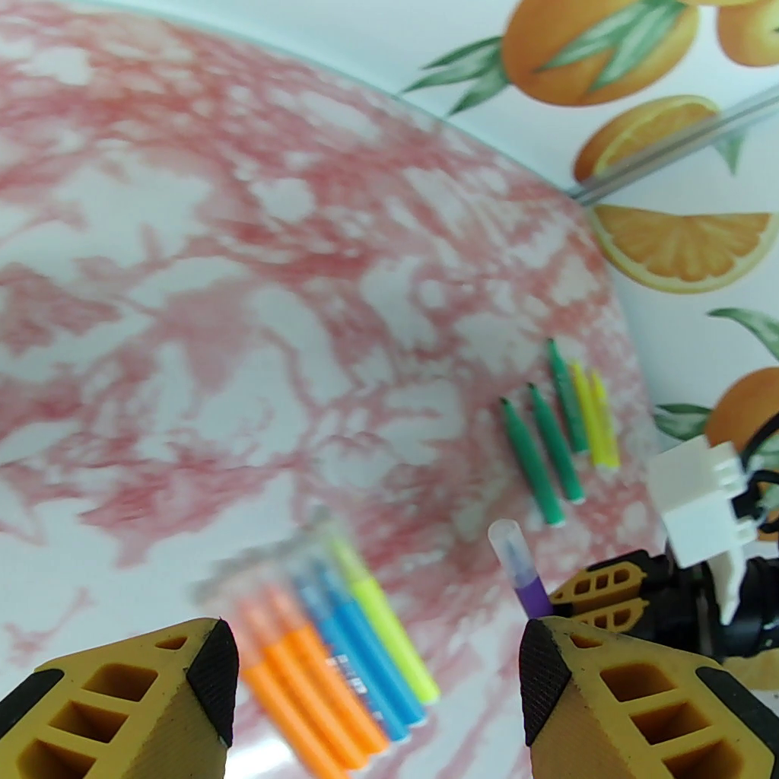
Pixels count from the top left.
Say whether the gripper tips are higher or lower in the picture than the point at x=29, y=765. higher
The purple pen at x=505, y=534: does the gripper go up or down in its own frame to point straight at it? down
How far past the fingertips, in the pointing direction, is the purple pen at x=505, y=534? 111 mm
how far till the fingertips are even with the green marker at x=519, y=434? 277 mm
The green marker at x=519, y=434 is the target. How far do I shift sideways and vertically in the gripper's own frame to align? right: 132 mm, down: 130 mm
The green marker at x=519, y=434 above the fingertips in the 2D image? yes
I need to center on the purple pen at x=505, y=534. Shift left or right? right
